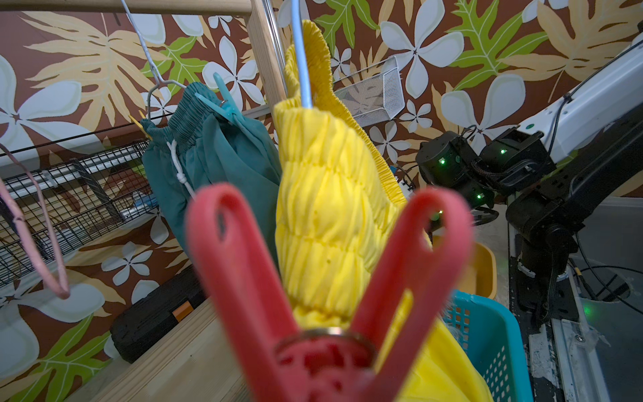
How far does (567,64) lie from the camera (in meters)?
0.49

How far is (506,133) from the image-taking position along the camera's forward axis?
35.3cm

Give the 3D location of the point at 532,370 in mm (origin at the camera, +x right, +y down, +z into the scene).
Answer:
(299, 226, 317)

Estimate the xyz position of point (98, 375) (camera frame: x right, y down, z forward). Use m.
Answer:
(-0.500, 0.372, 0.507)

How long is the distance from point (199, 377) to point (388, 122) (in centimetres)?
80.3

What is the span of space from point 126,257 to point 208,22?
0.66 meters

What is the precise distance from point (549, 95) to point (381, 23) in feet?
1.49

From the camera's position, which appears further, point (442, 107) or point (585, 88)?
point (442, 107)

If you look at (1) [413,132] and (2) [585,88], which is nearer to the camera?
(2) [585,88]

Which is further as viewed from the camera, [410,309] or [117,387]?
[117,387]

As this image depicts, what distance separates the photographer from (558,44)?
486mm

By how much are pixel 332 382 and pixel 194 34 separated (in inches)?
33.24

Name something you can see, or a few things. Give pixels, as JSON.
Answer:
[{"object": "hanger", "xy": [300, 51]}, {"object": "red clothespin", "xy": [244, 278]}]

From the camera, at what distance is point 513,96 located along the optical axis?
0.56 metres

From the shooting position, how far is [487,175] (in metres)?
0.33

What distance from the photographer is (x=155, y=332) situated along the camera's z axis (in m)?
0.48

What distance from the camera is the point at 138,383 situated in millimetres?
426

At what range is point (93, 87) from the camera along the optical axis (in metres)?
0.49
